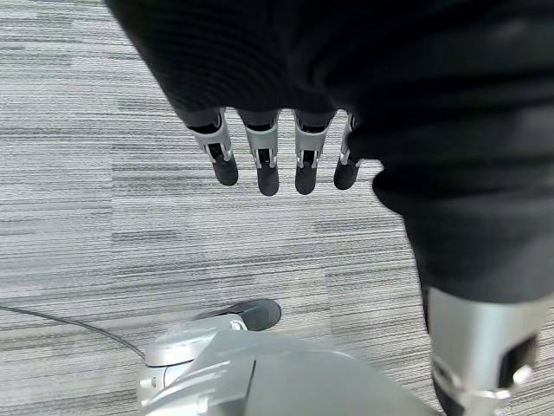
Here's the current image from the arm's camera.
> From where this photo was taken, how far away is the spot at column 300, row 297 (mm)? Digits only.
538
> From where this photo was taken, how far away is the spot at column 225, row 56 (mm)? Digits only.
67
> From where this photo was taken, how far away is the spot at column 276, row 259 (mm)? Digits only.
538
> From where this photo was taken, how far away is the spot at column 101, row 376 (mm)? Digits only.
457
